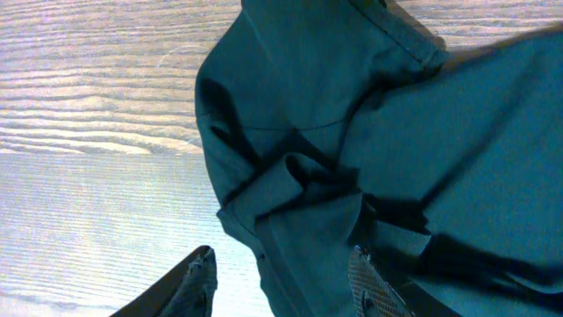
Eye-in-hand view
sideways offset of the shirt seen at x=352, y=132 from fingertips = 5 cm right.
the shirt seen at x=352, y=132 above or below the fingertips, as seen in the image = Above.
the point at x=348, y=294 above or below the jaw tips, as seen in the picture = Below.
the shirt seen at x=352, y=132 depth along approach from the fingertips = 14 cm.
